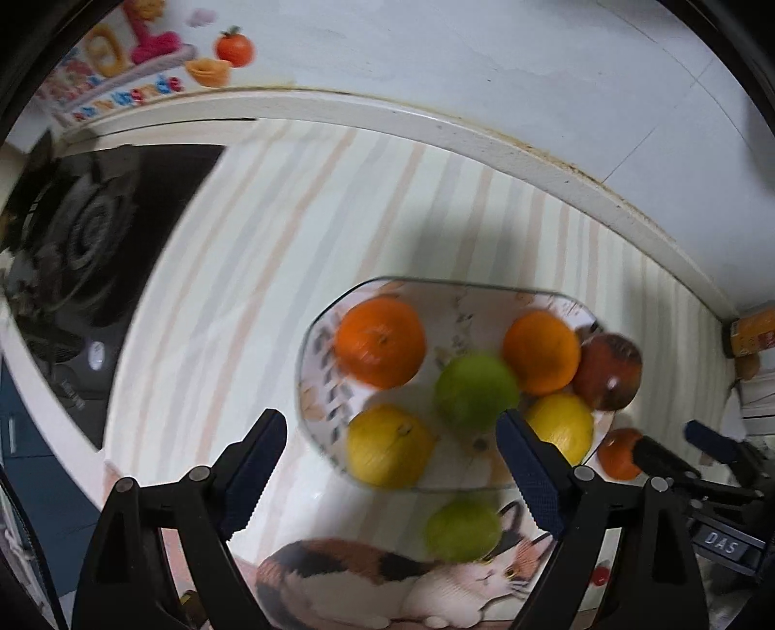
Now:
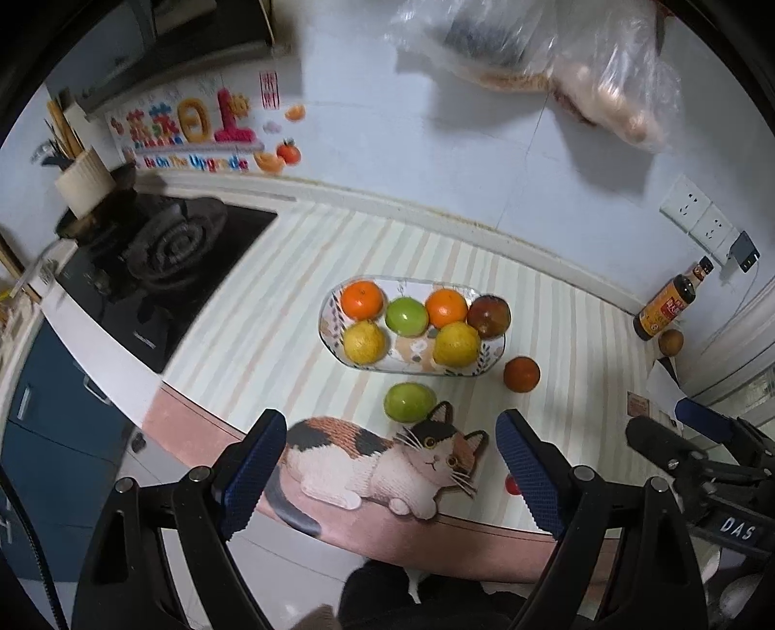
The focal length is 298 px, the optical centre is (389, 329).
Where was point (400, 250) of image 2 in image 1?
[446, 205]
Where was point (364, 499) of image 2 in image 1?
[393, 621]
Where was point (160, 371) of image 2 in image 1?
[100, 445]
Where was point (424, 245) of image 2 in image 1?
[484, 198]
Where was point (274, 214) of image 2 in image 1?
[220, 149]
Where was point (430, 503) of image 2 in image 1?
[474, 614]
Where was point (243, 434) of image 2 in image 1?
hidden
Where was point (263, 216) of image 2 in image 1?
[203, 154]
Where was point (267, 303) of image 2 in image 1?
[207, 332]
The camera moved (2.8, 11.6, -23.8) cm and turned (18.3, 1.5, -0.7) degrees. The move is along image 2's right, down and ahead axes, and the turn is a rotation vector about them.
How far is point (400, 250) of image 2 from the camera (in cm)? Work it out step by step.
Same point in image 1: (446, 205)
Lens distortion: too large to triangulate
Estimated depth ≈ 53.4 cm
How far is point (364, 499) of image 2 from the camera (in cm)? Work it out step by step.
Same point in image 1: (393, 621)
Lens distortion: too large to triangulate
Estimated depth ≈ 32.3 cm
